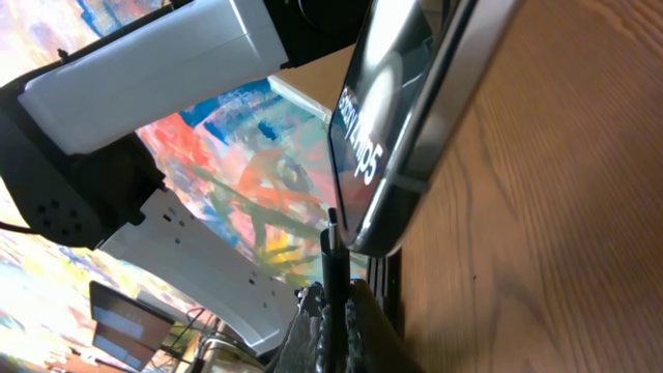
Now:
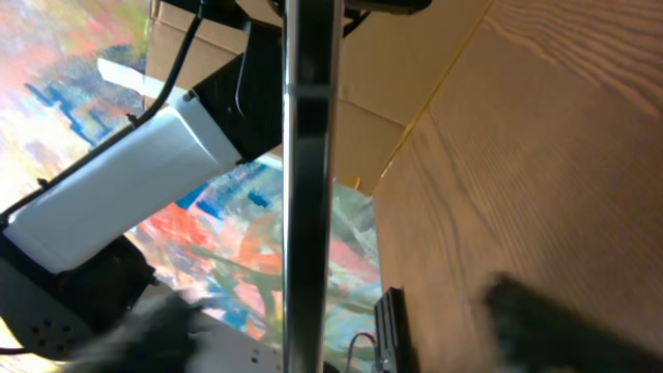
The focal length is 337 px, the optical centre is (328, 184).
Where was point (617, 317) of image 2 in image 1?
[631, 310]
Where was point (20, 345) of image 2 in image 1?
[24, 223]
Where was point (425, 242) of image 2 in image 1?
[434, 204]
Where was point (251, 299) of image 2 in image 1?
[243, 228]
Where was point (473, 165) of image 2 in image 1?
[505, 134]
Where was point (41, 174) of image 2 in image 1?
[47, 62]
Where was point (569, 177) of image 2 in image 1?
[613, 163]
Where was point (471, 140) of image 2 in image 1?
[508, 108]
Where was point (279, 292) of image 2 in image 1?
[272, 226]
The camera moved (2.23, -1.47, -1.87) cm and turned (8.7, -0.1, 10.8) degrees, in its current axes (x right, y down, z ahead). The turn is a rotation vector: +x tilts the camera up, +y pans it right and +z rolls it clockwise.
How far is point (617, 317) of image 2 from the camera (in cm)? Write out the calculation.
In image 1: (631, 310)
Lens distortion: small
Corrected for the turn = (631, 310) rotated by (-8.7, 0.1, -10.8) degrees = (674, 307)
Parallax in x = 674 - 617 = 57 px
Pixels from centre = 674 - 328 = 346 px
Depth = (focal length * move right - pixels from centre * move ahead) / parallax = (337 * 2.23 - 346 * (-1.87)) / 57 = (751.51 - (-647.02)) / 57 = 1398.53 / 57 = 24.5 cm
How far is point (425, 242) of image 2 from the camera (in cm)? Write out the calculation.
In image 1: (434, 204)
Lens distortion: small
Corrected for the turn = (434, 204) rotated by (-8.7, 0.1, -10.8) degrees = (443, 235)
Parallax in x = 443 - 425 = 18 px
Pixels from centre = 443 - 328 = 115 px
Depth = (focal length * move right - pixels from centre * move ahead) / parallax = (337 * 2.23 - 115 * (-1.87)) / 18 = (751.51 - (-215.05)) / 18 = 966.56 / 18 = 53.7 cm
